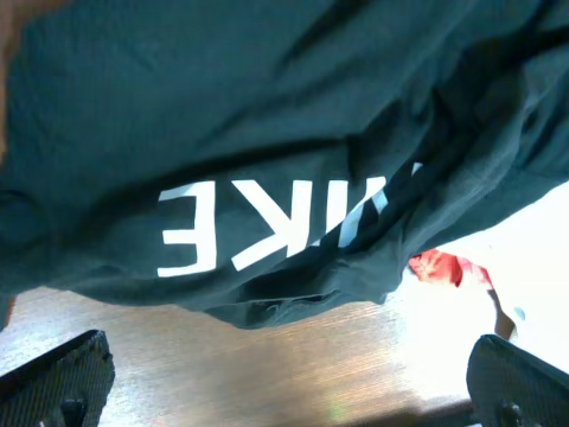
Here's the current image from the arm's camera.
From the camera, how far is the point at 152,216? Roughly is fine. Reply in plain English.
In this image, the depth of the point at 152,216 is roughly 32 cm.
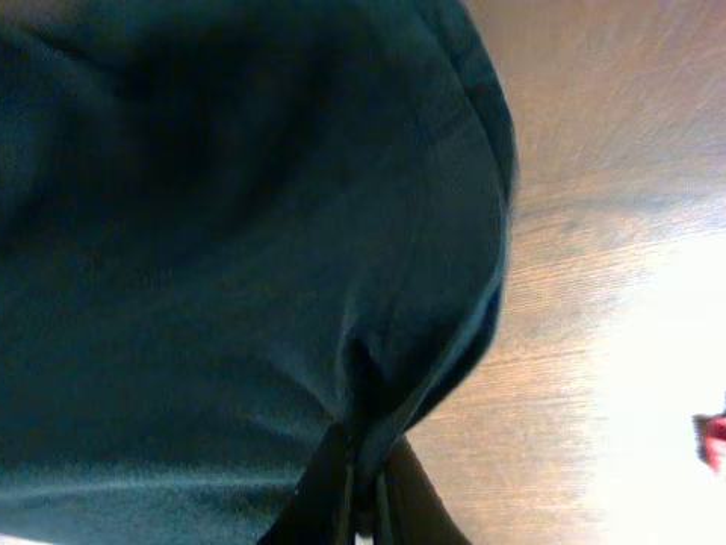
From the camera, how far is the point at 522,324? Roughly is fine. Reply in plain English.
In this image, the depth of the point at 522,324 is roughly 29 cm.
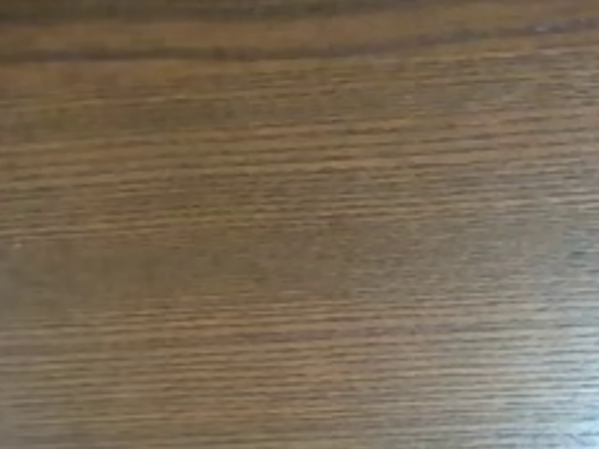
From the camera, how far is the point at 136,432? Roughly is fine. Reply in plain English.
In this image, the depth of the point at 136,432 is roughly 23 cm.
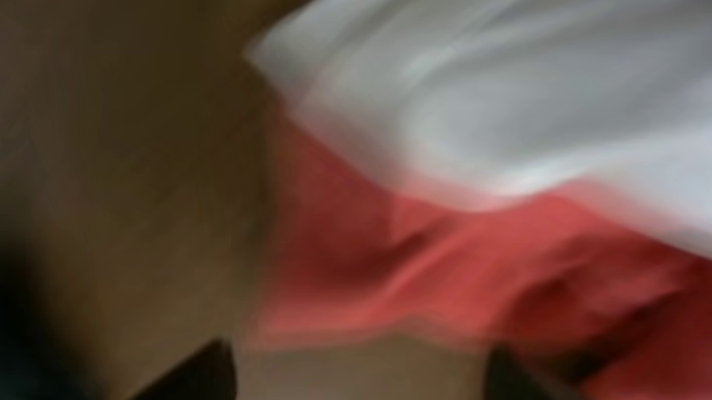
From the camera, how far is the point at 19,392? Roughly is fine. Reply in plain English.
In this image, the depth of the point at 19,392 is roughly 24 cm.
